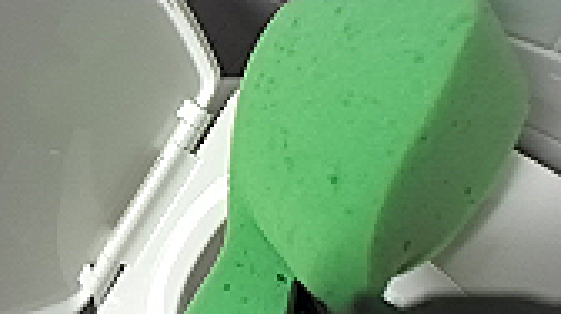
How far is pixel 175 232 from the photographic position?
28.0cm

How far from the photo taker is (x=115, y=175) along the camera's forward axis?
0.277m

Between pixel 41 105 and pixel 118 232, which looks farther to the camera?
pixel 118 232

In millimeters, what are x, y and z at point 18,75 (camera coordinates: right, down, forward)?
(-185, -61, 210)

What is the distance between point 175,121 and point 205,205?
8.9 centimetres

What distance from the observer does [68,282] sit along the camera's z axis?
28.4 centimetres

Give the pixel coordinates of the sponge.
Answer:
[368, 151]

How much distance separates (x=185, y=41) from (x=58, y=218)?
0.195 meters

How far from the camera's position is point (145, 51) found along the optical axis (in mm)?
252

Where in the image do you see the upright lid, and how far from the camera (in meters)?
(85, 125), 0.248 meters

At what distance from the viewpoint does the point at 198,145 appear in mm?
293

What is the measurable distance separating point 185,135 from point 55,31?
0.413ft

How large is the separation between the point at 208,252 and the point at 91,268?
12.2cm

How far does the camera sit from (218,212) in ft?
0.887

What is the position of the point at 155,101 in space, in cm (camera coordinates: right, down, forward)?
(-11.1, -5.4, 27.5)

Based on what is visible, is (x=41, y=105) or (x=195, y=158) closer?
(x=41, y=105)

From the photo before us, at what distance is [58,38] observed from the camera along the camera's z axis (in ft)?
0.711

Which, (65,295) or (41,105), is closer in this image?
(41,105)

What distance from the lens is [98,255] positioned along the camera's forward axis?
292 mm

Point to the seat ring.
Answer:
(171, 245)
